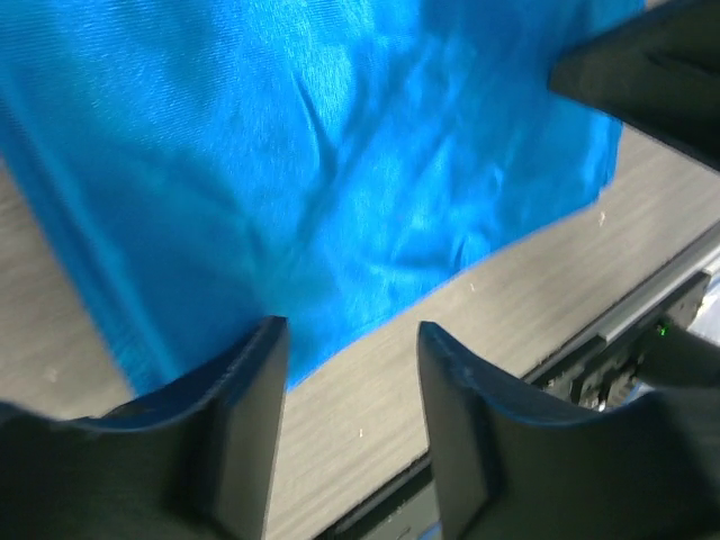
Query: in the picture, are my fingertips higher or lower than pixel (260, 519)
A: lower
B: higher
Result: B
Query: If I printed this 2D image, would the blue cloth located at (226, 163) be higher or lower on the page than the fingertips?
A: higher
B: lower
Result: A
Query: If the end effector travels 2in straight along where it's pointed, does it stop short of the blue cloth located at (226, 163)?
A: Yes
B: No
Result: B
